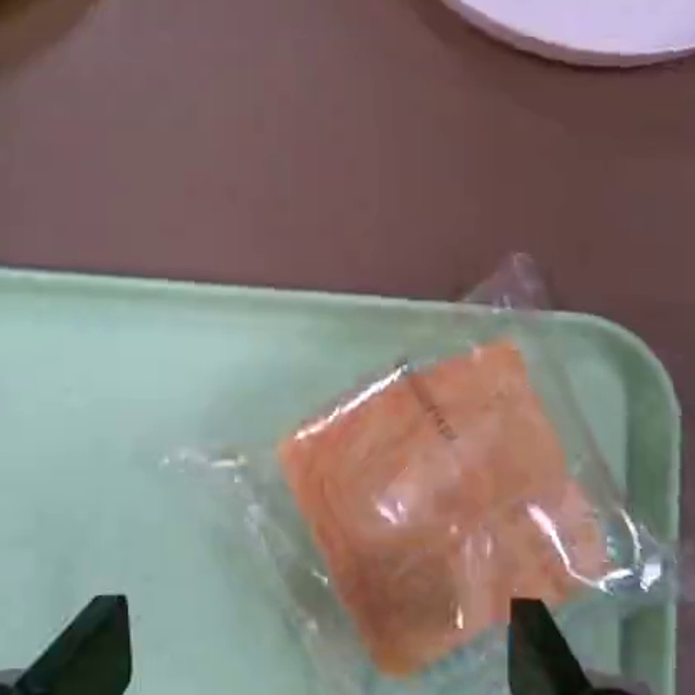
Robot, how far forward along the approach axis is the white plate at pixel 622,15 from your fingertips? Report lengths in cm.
Approximately 9.6 cm.
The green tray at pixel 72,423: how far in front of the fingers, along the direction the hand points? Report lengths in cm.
Approximately 6.6 cm.
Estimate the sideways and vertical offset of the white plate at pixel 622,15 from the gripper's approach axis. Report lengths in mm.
Right: 101 mm, up: 176 mm.
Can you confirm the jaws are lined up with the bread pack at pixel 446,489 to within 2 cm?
No.
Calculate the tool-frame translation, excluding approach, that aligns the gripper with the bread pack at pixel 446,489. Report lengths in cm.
Right: 3.2 cm, up: 2.4 cm.
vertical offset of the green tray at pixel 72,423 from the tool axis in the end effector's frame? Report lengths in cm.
Up: 3.4 cm.
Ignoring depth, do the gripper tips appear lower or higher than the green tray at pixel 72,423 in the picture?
Lower.
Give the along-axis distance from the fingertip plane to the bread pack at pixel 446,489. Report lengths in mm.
Approximately 22 mm.
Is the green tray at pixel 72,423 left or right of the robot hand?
Left.
